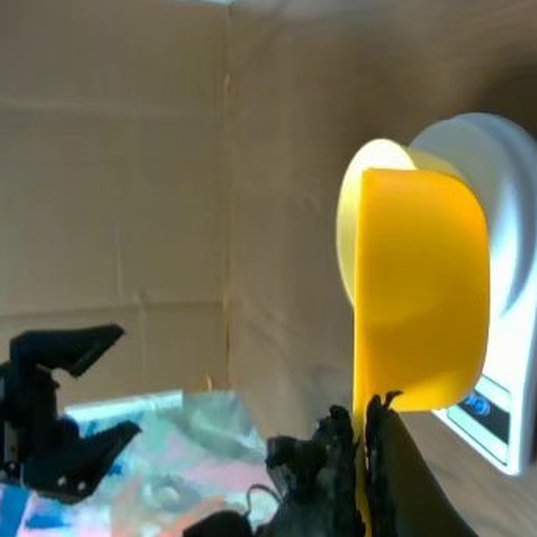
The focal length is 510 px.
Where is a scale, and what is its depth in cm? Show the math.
Position in the image: (476, 141)
Endpoints: (481, 115), (513, 474)
Apparent span = sqrt((513 - 481)^2 + (474 - 115)^2) = 360 px
True span: about 22.3 cm
Distance = focal length * true span / apparent span = 510 * 22.3 / 360 = 31.6 cm
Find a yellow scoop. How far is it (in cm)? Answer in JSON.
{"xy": [414, 253], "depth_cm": 11.5}
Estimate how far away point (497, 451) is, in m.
0.327
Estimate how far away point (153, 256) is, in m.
1.023
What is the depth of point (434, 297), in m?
0.114
